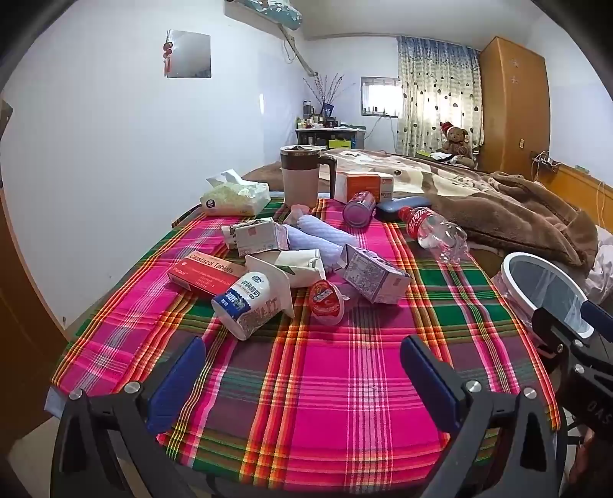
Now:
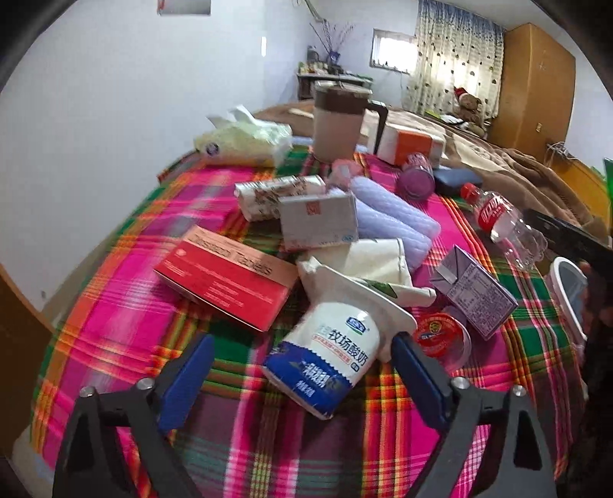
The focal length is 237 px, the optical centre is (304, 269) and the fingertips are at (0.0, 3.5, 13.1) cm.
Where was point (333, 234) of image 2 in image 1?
[263, 245]
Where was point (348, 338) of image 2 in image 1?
[250, 284]
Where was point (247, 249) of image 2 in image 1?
[222, 260]
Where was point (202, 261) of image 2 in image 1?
[195, 267]
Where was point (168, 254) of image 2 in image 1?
[176, 264]
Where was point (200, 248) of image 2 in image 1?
[195, 261]
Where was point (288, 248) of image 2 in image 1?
[241, 255]
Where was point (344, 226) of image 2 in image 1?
[268, 239]
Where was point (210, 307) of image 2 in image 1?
[196, 289]
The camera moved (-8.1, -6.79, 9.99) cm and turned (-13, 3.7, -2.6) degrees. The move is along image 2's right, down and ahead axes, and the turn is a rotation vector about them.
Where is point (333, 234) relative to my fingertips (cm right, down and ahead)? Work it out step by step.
In image 1: (263, 245)
Lens distortion: small
Without the rotation = (263, 245) rotated by (13, -3.7, 2.6) degrees = (247, 185)
Disparity in x = 247 − 333 = -86 px
Pixels from centre = 247 − 304 = -57 px
Depth = (focal length × move right − pixels from centre × move ahead) ÷ disparity = (237 × (-8.1) − (-57) × 9.99) ÷ (-86) = (-1919.7 − (-569.43)) ÷ (-86) = -1350.27 ÷ (-86) = 15.7 cm
Right of the camera = (x − centre x) × depth ÷ focal length = (333 − 304) × 15.7 ÷ 237 = 1.9 cm
Down from the camera = (y − centre y) × depth ÷ focal length = (234 − 269) × 15.7 ÷ 237 = -2.3 cm
Offset = (right, down, depth) − fingertips = (1.9, -2.3, 15.7) − (0.0, 3.5, 13.1) = (1.9, -5.8, 2.6) cm
Between the fingers? no
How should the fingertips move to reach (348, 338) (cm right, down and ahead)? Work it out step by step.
In image 1: (250, 284)
Lens distortion: small
Without the rotation = (250, 284) rotated by (13, -3.7, 2.6) degrees = (233, 227)
Disparity in x = 233 − 348 = -115 px
Pixels from centre = 233 − 304 = -71 px
Depth = (focal length × move right − pixels from centre × move ahead) ÷ disparity = (237 × (-8.1) − (-71) × 9.99) ÷ (-115) = (-1919.7 − (-709.29)) ÷ (-115) = -1210.41 ÷ (-115) = 10.5 cm
Right of the camera ≈ 2.0 cm
Down from the camera ≈ 3.2 cm
Offset = (right, down, depth) − fingertips = (2.0, 3.2, 10.5) − (0.0, 3.5, 13.1) = (2.0, -0.3, -2.6) cm
Between the fingers? maybe
